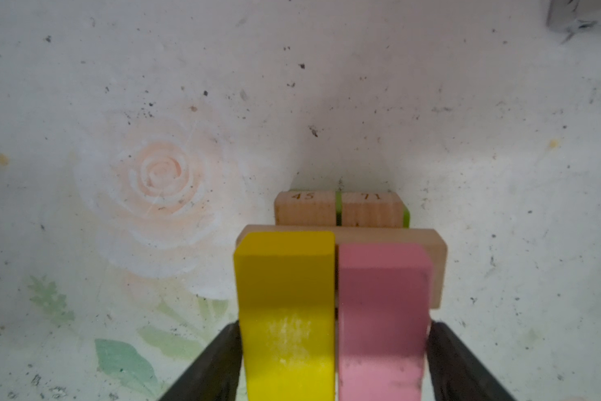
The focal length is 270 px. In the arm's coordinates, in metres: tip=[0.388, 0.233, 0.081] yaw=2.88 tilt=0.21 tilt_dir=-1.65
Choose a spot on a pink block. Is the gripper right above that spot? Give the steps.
Pink block: at (381, 313)
Where the gripper would land: (332, 338)
Error right in the image ≈ 0.016 m
Error up in the image ≈ 0.015 m
Image right, in the arm's axes = (cos(yaw), sin(yaw)) = (cos(2.88), sin(2.88)) = (-0.966, 0.259)
Image up, in the arm's axes = (-sin(yaw), cos(yaw)) = (-0.259, -0.966)
Move = error right × image right + error up × image up = 0.016 × (-0.966, 0.259) + 0.015 × (-0.259, -0.966) = (-0.019, -0.010) m
Goal = tip + move = (0.388, 0.233) + (-0.019, -0.010) = (0.369, 0.223) m
Length of the move = √((-0.019)² + (-0.010)²) = 0.021 m
Lined up (within 0.02 m)? 0.021 ≥ 0.02, so no
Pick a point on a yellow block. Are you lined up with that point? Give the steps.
Yellow block: at (286, 305)
Where the gripper would land: (332, 338)
Error right in the image ≈ -0.013 m
Error up in the image ≈ 0.017 m
Image right, in the arm's axes = (cos(yaw), sin(yaw)) = (cos(2.88), sin(2.88)) = (-0.966, 0.259)
Image up, in the arm's axes = (-sin(yaw), cos(yaw)) = (-0.259, -0.966)
Move = error right × image right + error up × image up = -0.013 × (-0.966, 0.259) + 0.017 × (-0.259, -0.966) = (0.008, -0.020) m
Goal = tip + move = (0.388, 0.233) + (0.008, -0.020) = (0.396, 0.213) m
Length of the move = √(0.008² + (-0.020)²) = 0.022 m
Lined up (within 0.02 m)? 0.022 ≥ 0.02, so no
